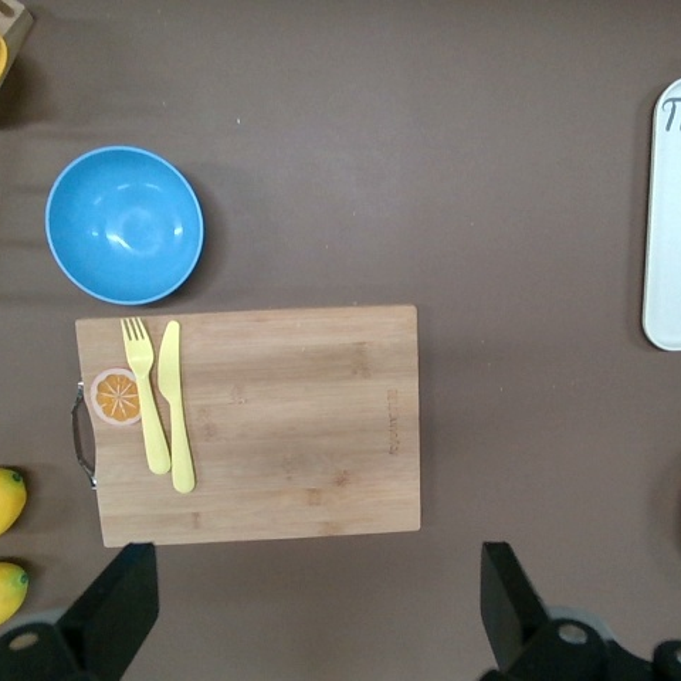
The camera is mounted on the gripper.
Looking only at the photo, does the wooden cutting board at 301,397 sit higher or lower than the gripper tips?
The wooden cutting board at 301,397 is higher in the photo.
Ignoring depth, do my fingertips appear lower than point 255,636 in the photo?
No.
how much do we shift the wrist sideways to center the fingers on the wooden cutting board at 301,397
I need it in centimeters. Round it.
The horizontal offset in the image from the tool tip to the wooden cutting board at 301,397 is 4 cm to the left.
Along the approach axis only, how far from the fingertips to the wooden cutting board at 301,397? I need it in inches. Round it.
Only counting the approach direction, the wooden cutting board at 301,397 is forward of the fingertip plane by 15 in.
